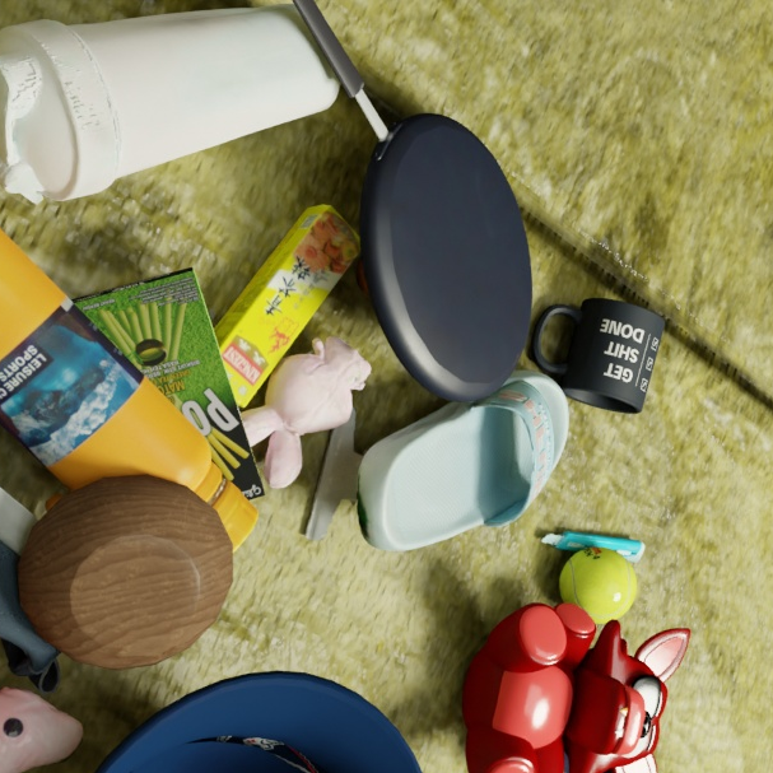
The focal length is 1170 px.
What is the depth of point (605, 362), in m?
0.92
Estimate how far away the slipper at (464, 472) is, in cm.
86.3
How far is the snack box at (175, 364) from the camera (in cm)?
72.6
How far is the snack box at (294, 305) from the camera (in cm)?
78.4
